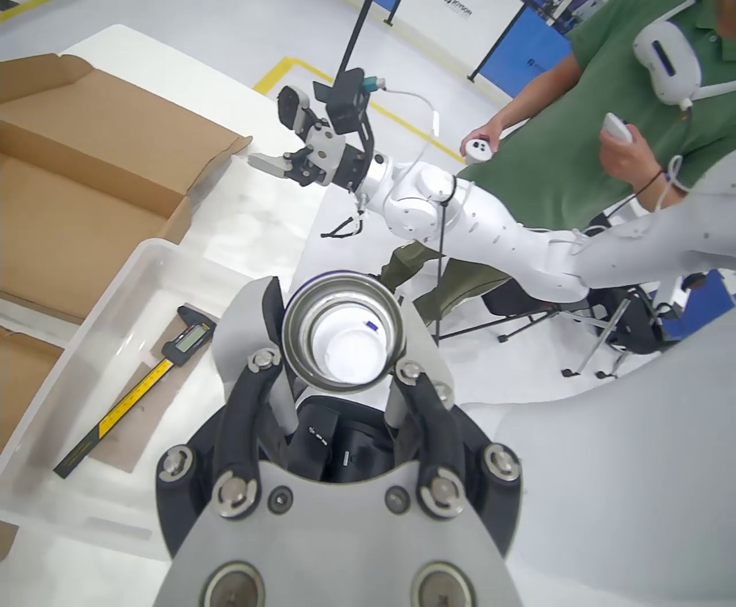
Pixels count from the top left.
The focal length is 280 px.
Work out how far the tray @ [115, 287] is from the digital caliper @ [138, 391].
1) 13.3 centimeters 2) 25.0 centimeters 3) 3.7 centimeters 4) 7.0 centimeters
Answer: 1) 13.3 centimeters
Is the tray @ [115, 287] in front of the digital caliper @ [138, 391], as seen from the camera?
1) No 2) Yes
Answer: 2) Yes
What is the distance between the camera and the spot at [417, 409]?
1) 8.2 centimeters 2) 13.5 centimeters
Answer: 1) 8.2 centimeters
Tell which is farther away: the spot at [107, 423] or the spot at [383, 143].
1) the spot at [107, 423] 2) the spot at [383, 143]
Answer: 2) the spot at [383, 143]
